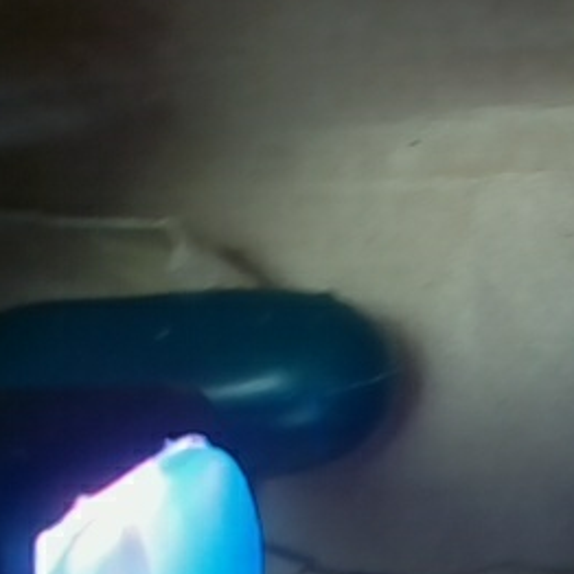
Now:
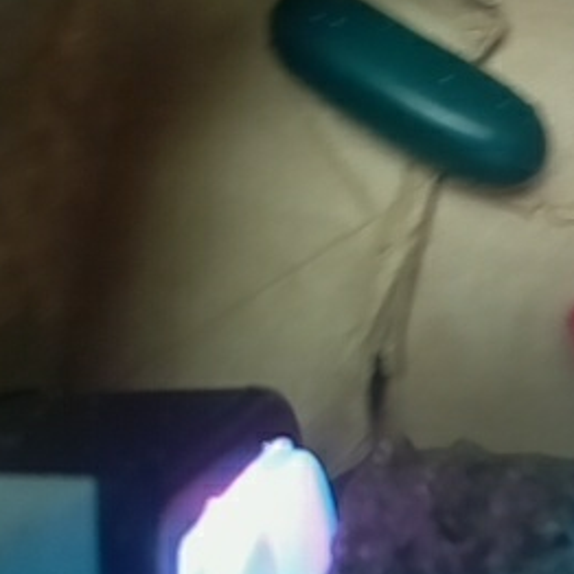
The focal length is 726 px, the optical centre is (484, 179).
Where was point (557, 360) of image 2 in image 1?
out of view
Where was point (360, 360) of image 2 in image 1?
out of view
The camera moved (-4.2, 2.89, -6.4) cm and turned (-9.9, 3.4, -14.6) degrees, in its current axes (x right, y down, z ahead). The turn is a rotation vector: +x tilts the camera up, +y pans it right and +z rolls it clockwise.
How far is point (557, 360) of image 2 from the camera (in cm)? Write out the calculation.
Same point in image 1: out of view, so can't triangulate
Estimated depth: about 17.7 cm
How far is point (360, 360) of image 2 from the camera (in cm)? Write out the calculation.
Same point in image 1: out of view, so can't triangulate
Estimated depth: about 17.5 cm
